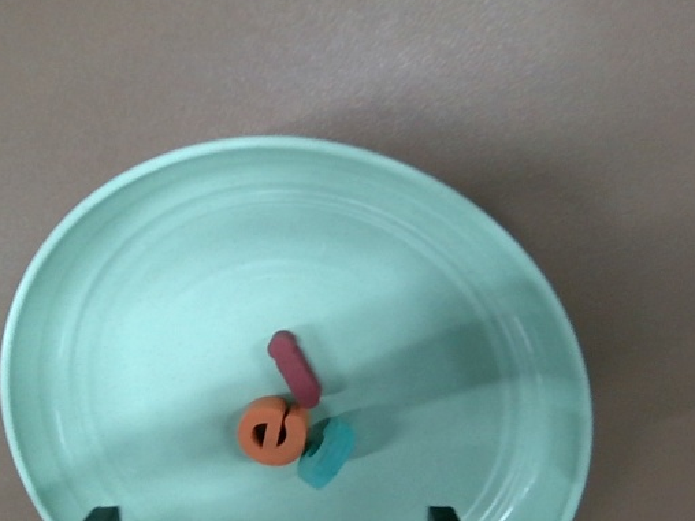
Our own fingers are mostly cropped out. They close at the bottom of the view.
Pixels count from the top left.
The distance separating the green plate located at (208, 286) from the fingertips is 8 cm.
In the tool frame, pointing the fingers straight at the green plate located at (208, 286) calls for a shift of 2 cm to the left and 7 cm up.
